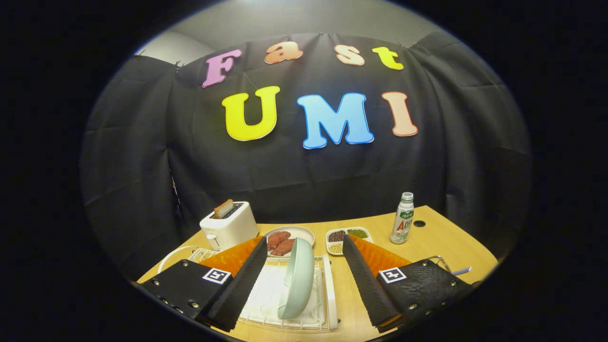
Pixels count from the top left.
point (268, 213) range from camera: 76 centimetres
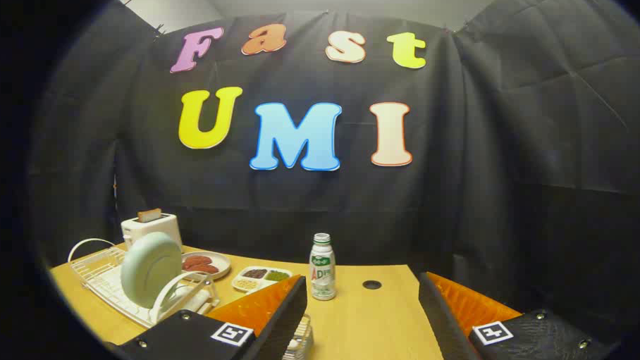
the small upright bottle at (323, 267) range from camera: 48 centimetres
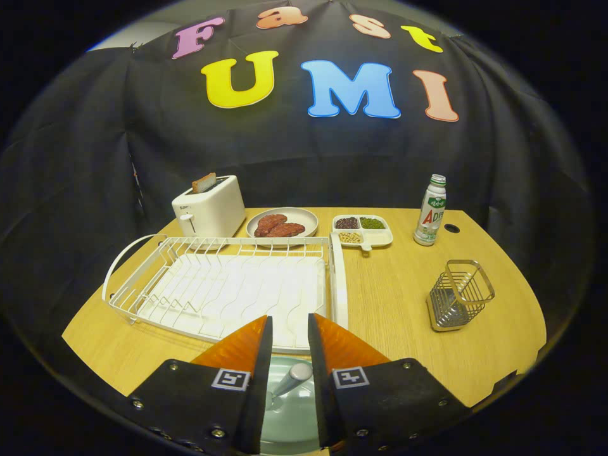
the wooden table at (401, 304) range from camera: 32 centimetres
